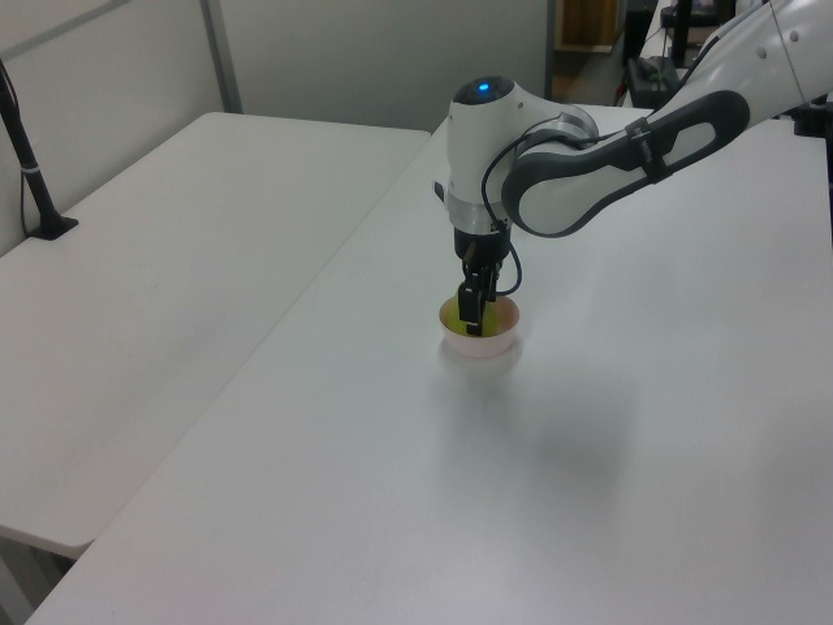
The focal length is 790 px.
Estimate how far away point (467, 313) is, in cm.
105.7
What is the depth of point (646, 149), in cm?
79.2
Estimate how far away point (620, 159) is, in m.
0.801
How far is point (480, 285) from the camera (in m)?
1.043
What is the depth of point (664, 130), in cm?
78.2
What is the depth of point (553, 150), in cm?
83.9
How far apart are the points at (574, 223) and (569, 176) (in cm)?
5.5
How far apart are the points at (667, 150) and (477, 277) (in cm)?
31.9
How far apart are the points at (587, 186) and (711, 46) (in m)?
0.183
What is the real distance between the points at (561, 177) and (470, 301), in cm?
25.3
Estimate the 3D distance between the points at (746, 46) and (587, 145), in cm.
18.3
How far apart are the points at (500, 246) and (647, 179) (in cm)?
24.0
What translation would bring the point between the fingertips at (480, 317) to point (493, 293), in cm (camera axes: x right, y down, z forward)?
2.0, -3.4, 1.3
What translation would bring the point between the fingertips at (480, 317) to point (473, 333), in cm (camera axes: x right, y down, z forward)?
-1.4, 2.3, -4.2
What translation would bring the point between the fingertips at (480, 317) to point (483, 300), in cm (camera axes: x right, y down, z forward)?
-0.2, -2.3, -7.3
